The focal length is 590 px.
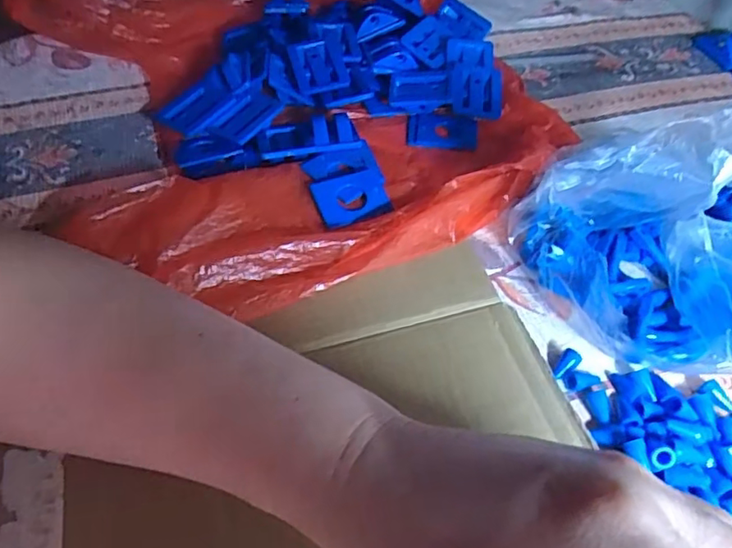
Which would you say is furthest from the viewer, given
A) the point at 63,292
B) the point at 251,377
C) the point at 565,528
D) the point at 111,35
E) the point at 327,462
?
the point at 111,35

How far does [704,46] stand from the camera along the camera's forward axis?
0.51m

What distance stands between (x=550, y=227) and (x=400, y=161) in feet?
0.35

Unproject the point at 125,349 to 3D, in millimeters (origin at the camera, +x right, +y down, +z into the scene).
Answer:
(-81, 26, 197)

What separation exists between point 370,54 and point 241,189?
0.550ft

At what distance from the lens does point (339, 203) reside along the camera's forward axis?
0.34m

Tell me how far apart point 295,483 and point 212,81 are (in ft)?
1.02

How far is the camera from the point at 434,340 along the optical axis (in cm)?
29.3

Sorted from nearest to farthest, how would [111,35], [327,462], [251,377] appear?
[327,462] < [251,377] < [111,35]

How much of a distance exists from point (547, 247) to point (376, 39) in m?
0.22

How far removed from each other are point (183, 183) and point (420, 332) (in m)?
0.16

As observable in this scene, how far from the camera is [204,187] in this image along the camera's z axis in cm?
32.8

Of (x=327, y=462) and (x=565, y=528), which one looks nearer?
(x=565, y=528)

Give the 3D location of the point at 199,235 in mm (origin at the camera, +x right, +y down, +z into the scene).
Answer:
(-87, -20, 305)

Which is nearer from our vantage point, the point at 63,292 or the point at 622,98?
the point at 63,292

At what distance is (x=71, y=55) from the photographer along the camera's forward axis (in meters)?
0.45

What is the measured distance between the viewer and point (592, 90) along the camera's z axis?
0.46 metres

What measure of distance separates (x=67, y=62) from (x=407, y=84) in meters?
0.26

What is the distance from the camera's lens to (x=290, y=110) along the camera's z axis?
396 millimetres

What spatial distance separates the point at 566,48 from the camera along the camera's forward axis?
0.50 meters

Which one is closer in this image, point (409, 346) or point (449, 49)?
point (409, 346)

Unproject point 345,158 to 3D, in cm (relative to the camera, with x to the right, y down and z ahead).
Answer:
(-1.3, -7.2, 36.4)

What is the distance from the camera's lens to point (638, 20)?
0.54 meters
